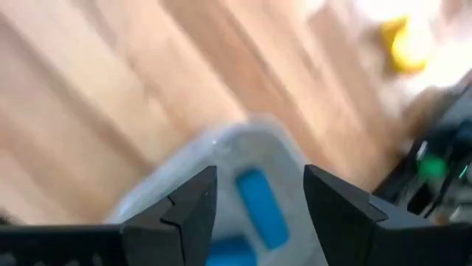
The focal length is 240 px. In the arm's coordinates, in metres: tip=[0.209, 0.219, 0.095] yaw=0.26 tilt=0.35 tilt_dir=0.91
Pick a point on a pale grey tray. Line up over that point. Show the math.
Pale grey tray: pixel (220, 159)
Spot straight below the gripper: (218, 136)
Offset right in the image ≈ 0.001 m
Offset up in the image ≈ -0.020 m
Image right, in the arm's axes = (cos(yaw), sin(yaw)) = (cos(0.26), sin(0.26)) = (0.966, 0.257)
Image up, in the arm's axes = (-sin(yaw), cos(yaw)) = (-0.257, 0.966)
Move = offset right × image right + offset up × image up = 0.001 × (0.966, 0.257) + (-0.020) × (-0.257, 0.966) = (0.006, -0.019) m
Goal = tip + move = (0.209, 0.219) + (0.006, -0.019) = (0.215, 0.200) m
Distance to move = √(0.006² + (-0.019)²) = 0.01992 m
Lined up already (within 0.02 m)? 0.01992 < 0.02, so yes
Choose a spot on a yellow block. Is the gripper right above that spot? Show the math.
Yellow block: pixel (405, 41)
Spot straight below the gripper: (218, 136)
Offset right in the image ≈ 0.200 m
Offset up in the image ≈ 0.096 m
Image right, in the arm's axes = (cos(yaw), sin(yaw)) = (cos(0.26), sin(0.26)) = (0.966, 0.257)
Image up, in the arm's axes = (-sin(yaw), cos(yaw)) = (-0.257, 0.966)
Move = offset right × image right + offset up × image up = 0.200 × (0.966, 0.257) + 0.096 × (-0.257, 0.966) = (0.169, 0.144) m
Goal = tip + move = (0.209, 0.219) + (0.169, 0.144) = (0.378, 0.363) m
Distance to move = √(0.169² + 0.144²) = 0.222 m
Lined up (within 0.02 m)? 0.222 ≥ 0.02, so no
